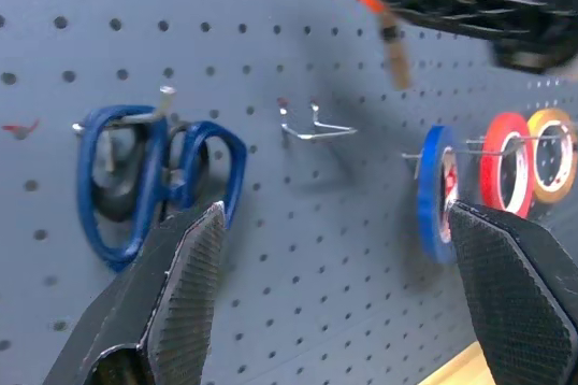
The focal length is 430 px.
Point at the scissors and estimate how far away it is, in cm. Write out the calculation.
Location: (145, 187)
Endpoints: (77, 188), (241, 188)
Span in pixels = 241 - 77 = 164 px
Physical span ≈ 7.8 cm
Depth = focal length * physical span / span in pixels = 430 * 7.8 / 164 = 20.5 cm
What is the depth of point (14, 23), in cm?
18.1
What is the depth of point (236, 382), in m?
0.284
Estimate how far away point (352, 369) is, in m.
0.354
